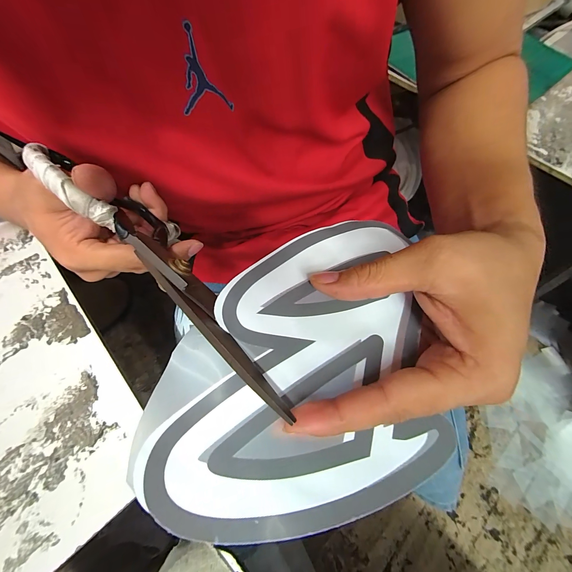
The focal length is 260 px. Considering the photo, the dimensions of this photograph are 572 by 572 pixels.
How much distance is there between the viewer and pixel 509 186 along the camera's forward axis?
0.566 ft

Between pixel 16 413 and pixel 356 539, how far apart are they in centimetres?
94.3

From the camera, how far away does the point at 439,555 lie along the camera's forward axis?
75.2 cm

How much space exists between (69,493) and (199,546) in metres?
0.090

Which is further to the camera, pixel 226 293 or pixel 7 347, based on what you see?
pixel 7 347

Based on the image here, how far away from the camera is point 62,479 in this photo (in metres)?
0.173

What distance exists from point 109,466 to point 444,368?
0.215 meters

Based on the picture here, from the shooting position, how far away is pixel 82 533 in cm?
16.1

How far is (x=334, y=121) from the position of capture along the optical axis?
252 mm

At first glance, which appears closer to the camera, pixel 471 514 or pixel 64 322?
pixel 64 322

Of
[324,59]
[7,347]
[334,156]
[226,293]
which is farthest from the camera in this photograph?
[334,156]

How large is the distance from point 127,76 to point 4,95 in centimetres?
7.2

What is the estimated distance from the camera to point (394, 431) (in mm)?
120

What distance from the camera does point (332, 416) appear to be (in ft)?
0.372

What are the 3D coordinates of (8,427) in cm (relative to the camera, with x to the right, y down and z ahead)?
(-19.5, 9.9, 18.5)

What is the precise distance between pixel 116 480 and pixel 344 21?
1.062 ft

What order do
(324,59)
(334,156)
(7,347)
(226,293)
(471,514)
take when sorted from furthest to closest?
(471,514), (334,156), (7,347), (324,59), (226,293)

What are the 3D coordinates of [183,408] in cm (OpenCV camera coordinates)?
(-5.0, 6.0, 12.9)

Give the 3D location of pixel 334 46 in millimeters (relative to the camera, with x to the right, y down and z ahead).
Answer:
(32, -155, 171)

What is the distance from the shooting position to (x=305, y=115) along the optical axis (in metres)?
0.214

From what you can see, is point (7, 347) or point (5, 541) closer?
point (5, 541)

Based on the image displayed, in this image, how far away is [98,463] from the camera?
0.177 metres

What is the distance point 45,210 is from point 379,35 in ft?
0.822
